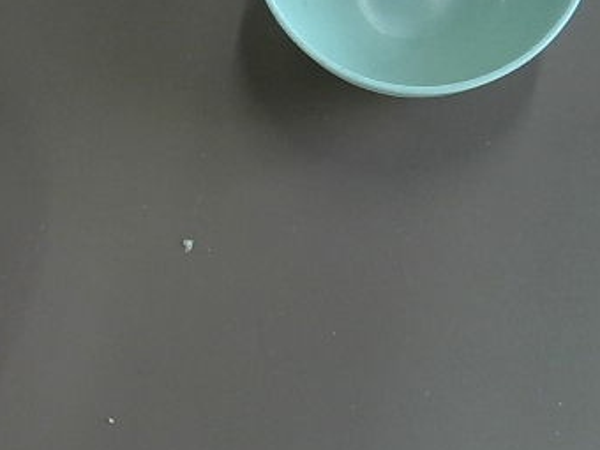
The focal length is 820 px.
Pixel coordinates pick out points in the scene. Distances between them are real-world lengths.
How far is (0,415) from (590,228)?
0.885 feet

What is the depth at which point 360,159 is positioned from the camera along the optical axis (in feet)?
1.193

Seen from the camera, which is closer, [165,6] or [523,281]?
[523,281]

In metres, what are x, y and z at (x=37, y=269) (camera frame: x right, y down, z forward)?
(-0.117, 0.020, 0.370)

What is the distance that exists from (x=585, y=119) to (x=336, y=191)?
115 mm

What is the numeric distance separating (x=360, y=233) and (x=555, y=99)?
0.106 m

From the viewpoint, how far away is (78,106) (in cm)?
37.6

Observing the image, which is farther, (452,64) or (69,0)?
(69,0)

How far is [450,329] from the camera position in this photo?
35.3 cm

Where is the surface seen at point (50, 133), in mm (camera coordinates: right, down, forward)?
(-114, -42, 376)

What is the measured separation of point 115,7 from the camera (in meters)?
0.380

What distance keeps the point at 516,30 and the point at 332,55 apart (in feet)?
0.247

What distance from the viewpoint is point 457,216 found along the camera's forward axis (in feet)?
1.174

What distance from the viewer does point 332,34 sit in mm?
345

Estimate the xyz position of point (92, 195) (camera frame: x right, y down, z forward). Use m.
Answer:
(-0.094, -0.014, 0.371)

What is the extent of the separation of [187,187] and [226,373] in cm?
8.4

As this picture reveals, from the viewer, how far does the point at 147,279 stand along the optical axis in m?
0.365

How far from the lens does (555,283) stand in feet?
1.153

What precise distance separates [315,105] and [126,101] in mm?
87

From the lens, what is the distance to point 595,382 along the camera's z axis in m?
0.346
